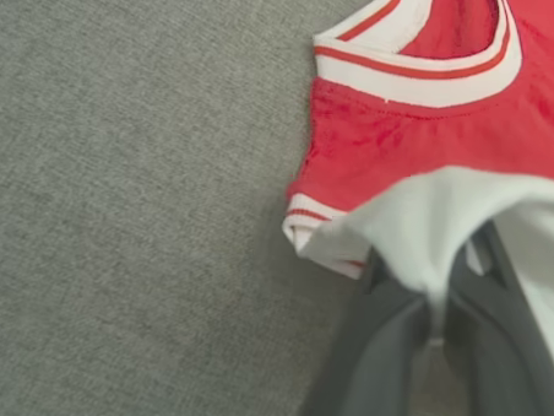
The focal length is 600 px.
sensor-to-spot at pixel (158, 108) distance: 192 millimetres
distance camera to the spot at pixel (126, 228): 178 millimetres
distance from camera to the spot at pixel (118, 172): 182 millimetres
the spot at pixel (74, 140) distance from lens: 181 millimetres
